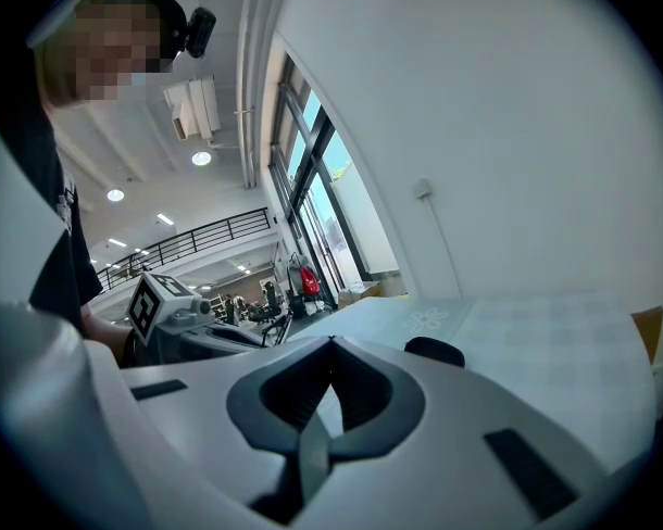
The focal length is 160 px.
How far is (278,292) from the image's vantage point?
4287 mm

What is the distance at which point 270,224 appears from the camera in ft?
15.133

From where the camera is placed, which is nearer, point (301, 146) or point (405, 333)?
point (405, 333)

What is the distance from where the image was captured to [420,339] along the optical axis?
0.360 meters

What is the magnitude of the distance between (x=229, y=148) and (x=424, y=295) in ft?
17.701

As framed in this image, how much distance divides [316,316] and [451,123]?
3.561 meters

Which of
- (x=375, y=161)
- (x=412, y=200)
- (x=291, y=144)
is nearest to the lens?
(x=412, y=200)

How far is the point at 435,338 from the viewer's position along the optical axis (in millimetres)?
398

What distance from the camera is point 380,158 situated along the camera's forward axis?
0.881m

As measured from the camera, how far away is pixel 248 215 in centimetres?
448.8

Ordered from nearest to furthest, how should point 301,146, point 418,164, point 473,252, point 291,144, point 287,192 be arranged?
point 473,252 → point 418,164 → point 301,146 → point 291,144 → point 287,192

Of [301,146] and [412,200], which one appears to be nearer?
[412,200]

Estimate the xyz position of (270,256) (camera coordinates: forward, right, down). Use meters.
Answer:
(4.636, -1.791, -0.231)

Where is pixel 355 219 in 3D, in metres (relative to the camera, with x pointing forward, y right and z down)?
(1.957, 0.300, -0.554)

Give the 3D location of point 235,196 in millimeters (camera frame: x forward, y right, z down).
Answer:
(4283, -2879, -2037)

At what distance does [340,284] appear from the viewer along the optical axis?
2.988 m

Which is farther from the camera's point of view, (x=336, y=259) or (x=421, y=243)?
(x=336, y=259)

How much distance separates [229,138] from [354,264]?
4.677 m

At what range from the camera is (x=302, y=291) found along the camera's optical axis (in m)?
3.656

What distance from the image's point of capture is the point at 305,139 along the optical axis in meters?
2.176

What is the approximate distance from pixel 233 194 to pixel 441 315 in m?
5.498

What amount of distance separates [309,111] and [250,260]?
12.765ft

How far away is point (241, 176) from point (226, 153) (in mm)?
882
